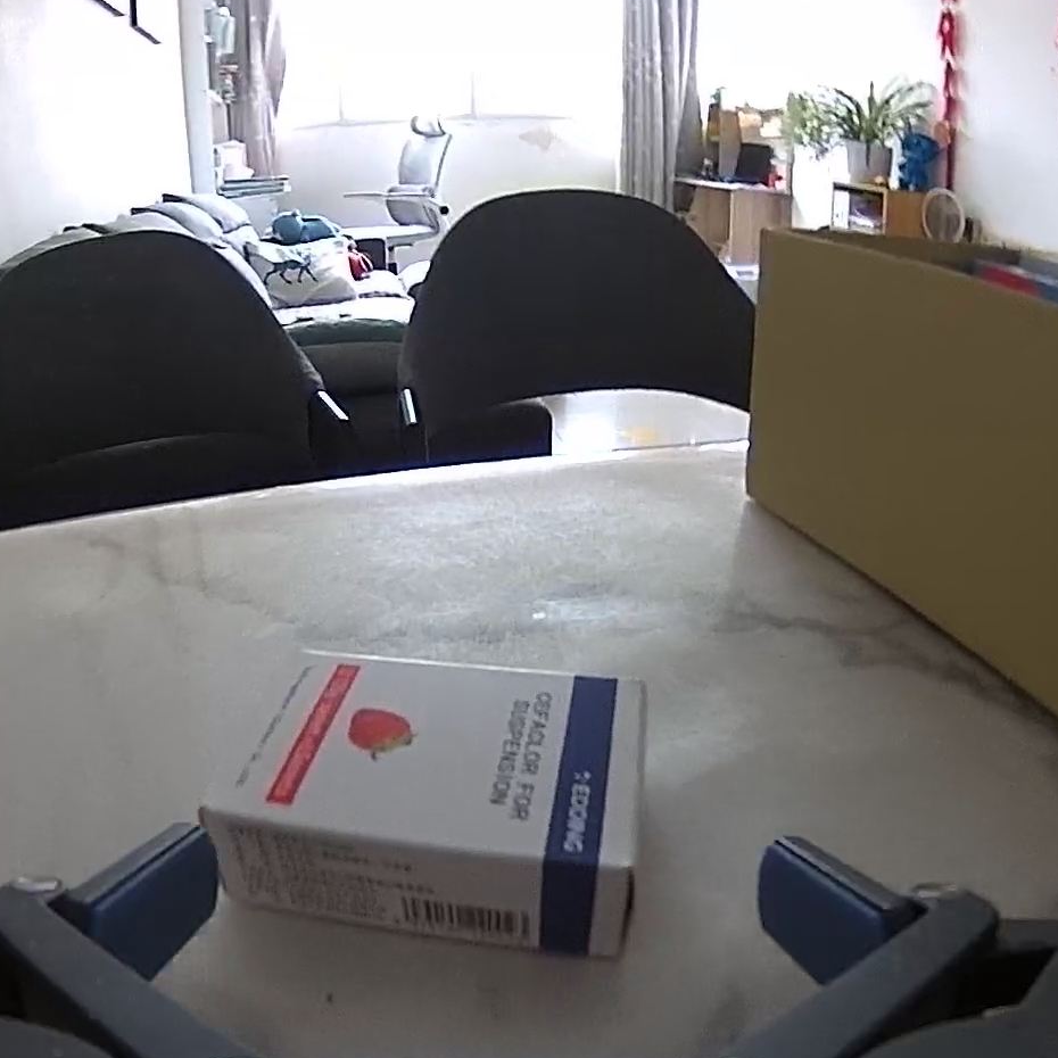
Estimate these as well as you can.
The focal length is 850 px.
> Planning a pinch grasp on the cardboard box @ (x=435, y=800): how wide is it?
8.9 cm.
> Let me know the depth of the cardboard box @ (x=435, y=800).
17.1 cm.
